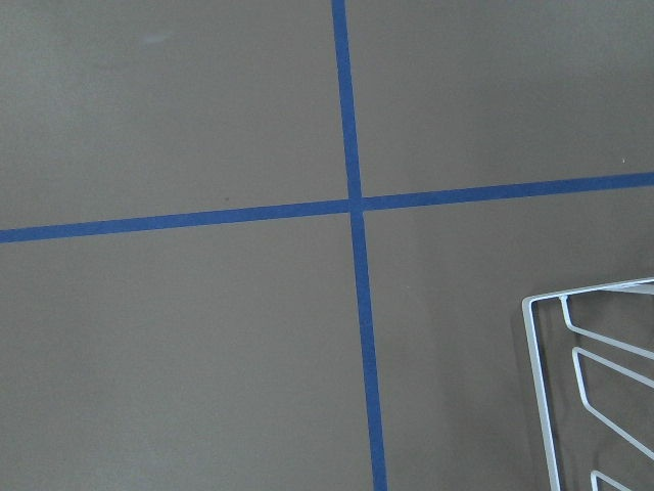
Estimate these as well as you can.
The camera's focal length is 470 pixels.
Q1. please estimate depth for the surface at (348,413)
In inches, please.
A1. 14.0 inches.

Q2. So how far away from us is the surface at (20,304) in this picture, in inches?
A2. 14.5 inches.

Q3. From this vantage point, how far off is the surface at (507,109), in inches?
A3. 14.0 inches.

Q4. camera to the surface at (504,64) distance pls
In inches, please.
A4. 14.1 inches.

